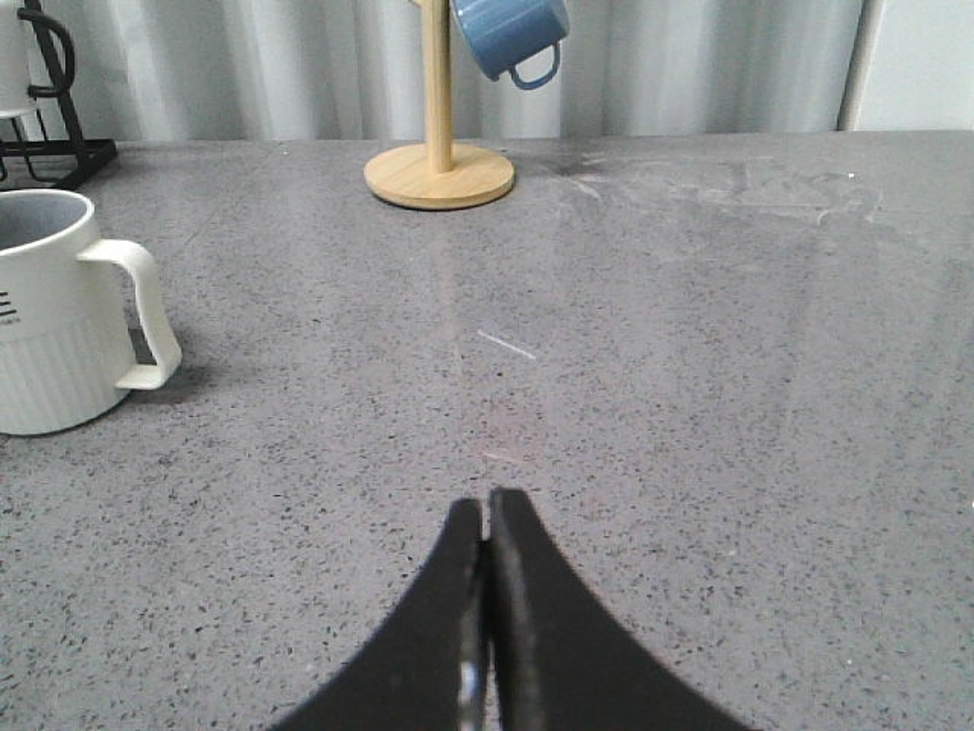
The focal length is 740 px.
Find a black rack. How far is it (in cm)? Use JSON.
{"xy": [82, 156], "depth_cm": 64.4}
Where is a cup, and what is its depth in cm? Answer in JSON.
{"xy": [69, 366], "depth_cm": 34.0}
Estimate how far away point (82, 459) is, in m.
0.338
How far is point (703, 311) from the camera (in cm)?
43.7
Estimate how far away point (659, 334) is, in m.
0.417
